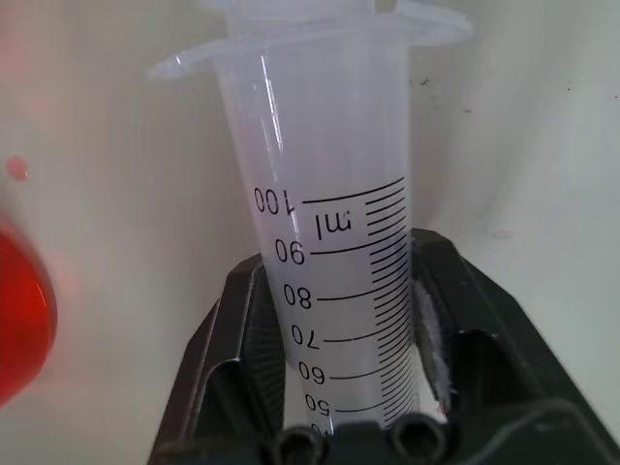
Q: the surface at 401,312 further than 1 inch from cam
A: yes
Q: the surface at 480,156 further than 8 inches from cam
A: no
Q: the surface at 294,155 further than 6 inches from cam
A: no
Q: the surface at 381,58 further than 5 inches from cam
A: no
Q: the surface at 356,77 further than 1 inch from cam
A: yes
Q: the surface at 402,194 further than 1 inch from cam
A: yes
